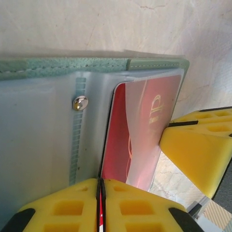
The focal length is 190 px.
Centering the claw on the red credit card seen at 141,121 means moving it 21 mm to the right and 27 mm up.
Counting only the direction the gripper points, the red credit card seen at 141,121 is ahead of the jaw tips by 20 mm.
